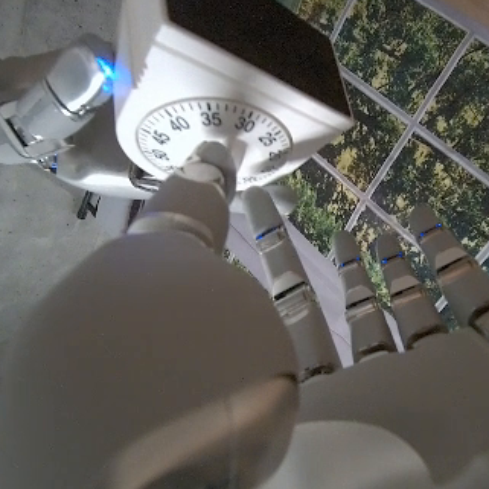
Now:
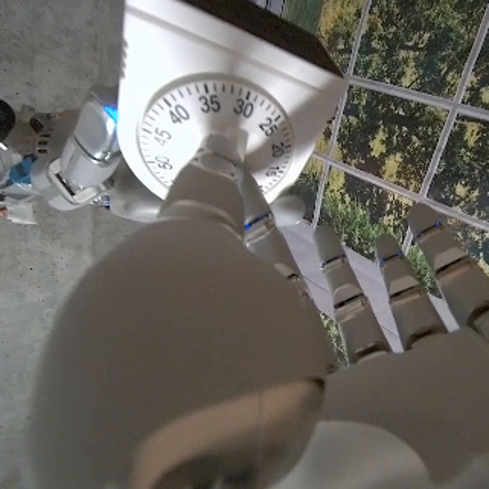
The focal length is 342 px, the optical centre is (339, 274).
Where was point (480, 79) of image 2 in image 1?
[439, 108]
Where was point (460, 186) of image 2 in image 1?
[401, 199]
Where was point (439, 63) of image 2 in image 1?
[409, 77]
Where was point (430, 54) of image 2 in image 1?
[403, 65]
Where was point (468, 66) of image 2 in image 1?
[432, 91]
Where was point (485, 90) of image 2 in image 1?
[441, 119]
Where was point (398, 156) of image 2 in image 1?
[354, 151]
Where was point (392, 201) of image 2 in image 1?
[339, 192]
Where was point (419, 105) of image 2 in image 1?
[383, 111]
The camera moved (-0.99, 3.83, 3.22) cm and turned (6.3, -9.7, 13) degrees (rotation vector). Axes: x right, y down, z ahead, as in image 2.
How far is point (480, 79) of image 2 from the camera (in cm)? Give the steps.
Match in image 1: (439, 108)
Lens distortion: small, but non-square pixels can throw off triangulation
Estimated depth ~ 47.8 cm
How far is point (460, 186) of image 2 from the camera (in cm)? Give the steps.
Match in image 1: (401, 199)
Lens distortion: small, but non-square pixels can throw off triangulation
Estimated depth ~ 51.9 cm
